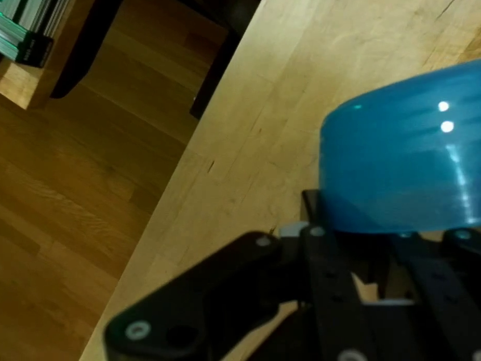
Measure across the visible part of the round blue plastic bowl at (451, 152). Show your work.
Physical size: about 4.6 cm
Edges: (444, 69), (466, 225)
Apparent size = sqrt((466 - 444)^2 + (225 - 69)^2) = 158 px
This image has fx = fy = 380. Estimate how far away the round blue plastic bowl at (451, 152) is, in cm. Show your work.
Distance from the camera = focal length * physical size / apparent size = 380 * 4.6 / 158 = 11.1 cm
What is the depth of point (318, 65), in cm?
30.8
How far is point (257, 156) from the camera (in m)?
0.326
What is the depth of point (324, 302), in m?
0.087
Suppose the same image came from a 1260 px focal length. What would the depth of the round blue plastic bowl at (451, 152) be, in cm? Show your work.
Distance from the camera = focal length * physical size / apparent size = 1260 * 4.6 / 158 = 36.7 cm
